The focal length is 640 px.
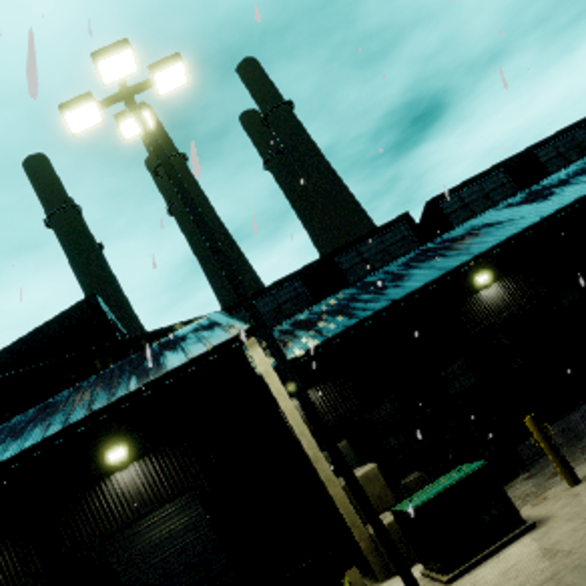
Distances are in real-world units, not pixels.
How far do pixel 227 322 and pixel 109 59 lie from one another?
24.3 feet

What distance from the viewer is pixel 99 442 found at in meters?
18.8

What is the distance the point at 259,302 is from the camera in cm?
3001

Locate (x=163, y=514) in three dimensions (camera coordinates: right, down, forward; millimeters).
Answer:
(-3740, 6378, 18448)

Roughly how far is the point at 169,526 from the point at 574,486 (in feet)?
39.7

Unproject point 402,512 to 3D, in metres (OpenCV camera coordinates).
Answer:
(1.57, 3.18, 9.36)

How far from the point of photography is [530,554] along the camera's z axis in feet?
26.0

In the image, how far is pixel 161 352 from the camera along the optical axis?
17.0 m

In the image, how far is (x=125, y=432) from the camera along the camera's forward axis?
1892 cm

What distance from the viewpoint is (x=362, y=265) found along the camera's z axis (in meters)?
30.8

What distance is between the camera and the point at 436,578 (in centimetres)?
910

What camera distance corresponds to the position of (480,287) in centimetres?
2736

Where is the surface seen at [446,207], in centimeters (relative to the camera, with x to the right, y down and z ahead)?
(759, -423, 3203)

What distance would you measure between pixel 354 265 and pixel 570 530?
23283 mm

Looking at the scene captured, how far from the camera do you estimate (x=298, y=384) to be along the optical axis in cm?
1021

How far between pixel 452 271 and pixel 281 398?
962 centimetres
